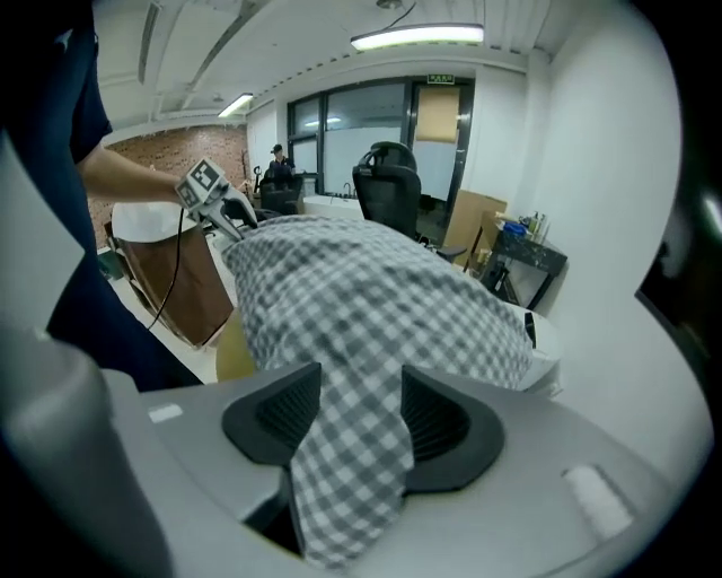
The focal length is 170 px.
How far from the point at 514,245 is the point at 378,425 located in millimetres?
1195

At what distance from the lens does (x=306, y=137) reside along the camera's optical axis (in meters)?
2.708

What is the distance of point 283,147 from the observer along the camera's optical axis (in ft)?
9.344

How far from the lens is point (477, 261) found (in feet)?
5.305

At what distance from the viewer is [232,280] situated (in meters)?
1.621

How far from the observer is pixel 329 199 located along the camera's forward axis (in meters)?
2.873

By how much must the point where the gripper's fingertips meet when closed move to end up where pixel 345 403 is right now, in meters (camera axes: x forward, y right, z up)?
(0.010, -0.006, -0.041)

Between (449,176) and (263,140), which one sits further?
(263,140)

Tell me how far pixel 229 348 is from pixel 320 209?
2604mm

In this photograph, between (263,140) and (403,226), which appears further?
(263,140)

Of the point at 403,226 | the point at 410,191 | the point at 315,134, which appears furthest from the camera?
the point at 315,134

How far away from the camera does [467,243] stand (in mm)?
2043

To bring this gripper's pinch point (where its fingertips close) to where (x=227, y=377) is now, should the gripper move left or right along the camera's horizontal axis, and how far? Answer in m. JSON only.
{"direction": "left", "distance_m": 0.245}

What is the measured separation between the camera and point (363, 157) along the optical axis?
2.192 feet

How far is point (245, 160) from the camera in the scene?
309.7cm

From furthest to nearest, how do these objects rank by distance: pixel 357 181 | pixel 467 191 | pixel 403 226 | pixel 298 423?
pixel 467 191 > pixel 357 181 > pixel 403 226 > pixel 298 423

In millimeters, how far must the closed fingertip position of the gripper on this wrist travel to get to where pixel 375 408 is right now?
47

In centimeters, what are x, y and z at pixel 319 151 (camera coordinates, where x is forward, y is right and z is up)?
(273.1, -82.0, 249.5)

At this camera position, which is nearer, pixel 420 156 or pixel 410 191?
pixel 410 191

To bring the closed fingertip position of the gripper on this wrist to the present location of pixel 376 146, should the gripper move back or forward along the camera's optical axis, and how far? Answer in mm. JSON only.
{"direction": "forward", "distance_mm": 562}

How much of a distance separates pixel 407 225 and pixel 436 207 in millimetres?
2133

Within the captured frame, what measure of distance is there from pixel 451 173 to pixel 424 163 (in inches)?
16.87

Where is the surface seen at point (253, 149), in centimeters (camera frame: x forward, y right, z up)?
(299.0, -258.7, 314.3)

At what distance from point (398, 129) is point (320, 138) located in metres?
1.490

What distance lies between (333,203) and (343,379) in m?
2.767

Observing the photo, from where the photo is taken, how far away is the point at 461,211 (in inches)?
75.97

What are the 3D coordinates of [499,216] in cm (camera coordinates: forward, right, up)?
(132.9, 132.0, 64.4)
